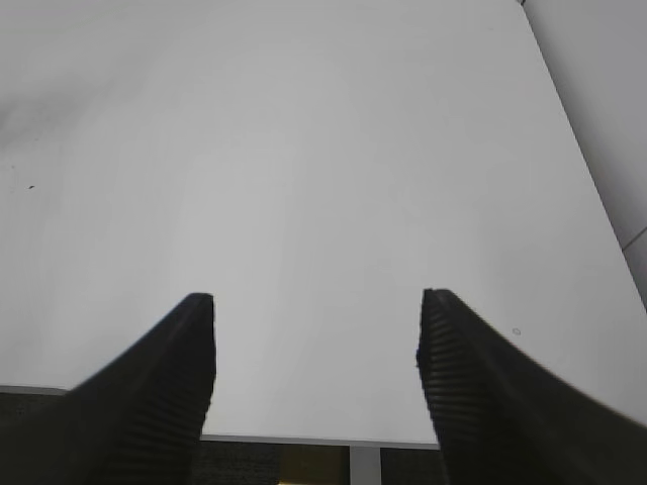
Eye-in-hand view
The distance from the camera to the point at (332, 335) is 37.0 cm.
Of the point at (41, 199) and the point at (150, 40), the one sitting further away is the point at (150, 40).
Measured from the camera, the point at (513, 18) is 65.6 cm away.
The point at (86, 397) has a depth from the camera of 7.6 cm.
